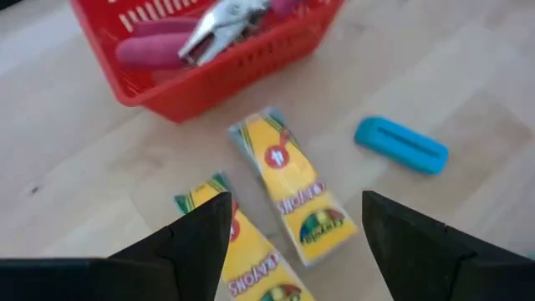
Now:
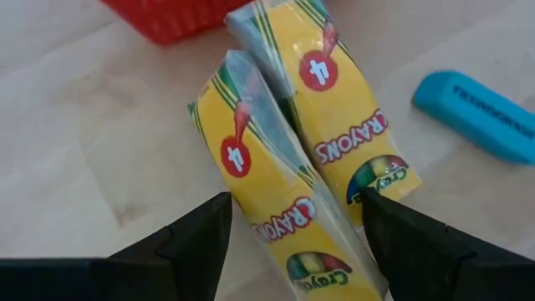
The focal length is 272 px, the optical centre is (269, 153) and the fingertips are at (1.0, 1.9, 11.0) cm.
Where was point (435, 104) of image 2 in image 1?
[367, 141]
